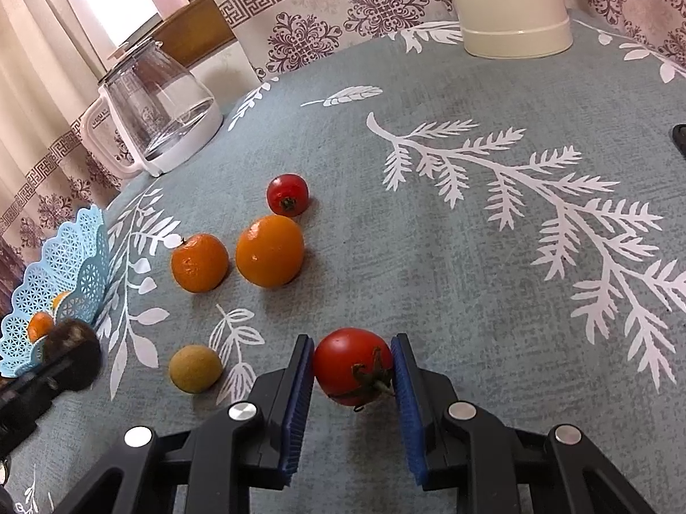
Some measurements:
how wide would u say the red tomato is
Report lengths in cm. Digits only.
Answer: 2.6
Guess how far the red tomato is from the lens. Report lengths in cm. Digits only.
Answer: 10.8
